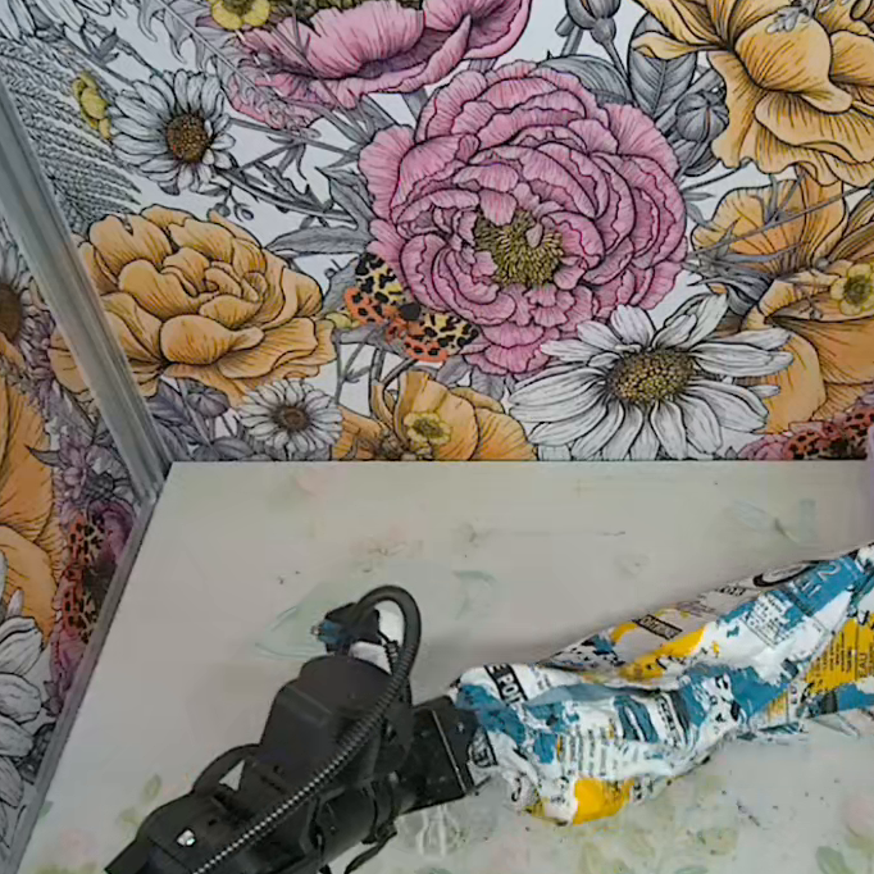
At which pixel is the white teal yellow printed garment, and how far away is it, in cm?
(583, 728), 76.8 cm
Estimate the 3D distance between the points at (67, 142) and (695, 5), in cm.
61.4
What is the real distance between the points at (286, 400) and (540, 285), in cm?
35.8
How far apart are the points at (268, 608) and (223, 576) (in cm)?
7.5
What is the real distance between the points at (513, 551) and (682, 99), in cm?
51.8
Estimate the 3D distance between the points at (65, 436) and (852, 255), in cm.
88.2
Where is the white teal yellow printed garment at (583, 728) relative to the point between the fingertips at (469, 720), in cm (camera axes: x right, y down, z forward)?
8.7, 1.1, 2.7
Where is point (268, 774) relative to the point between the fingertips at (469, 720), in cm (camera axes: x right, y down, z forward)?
-8.6, -0.6, -20.9
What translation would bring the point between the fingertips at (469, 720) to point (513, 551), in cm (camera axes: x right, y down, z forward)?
0.4, -13.1, 41.5
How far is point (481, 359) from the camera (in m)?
1.15
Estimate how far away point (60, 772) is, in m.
0.97
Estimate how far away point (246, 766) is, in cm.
53.9
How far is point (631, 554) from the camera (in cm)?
115.7
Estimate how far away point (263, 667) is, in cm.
104.7
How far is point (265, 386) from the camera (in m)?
1.18
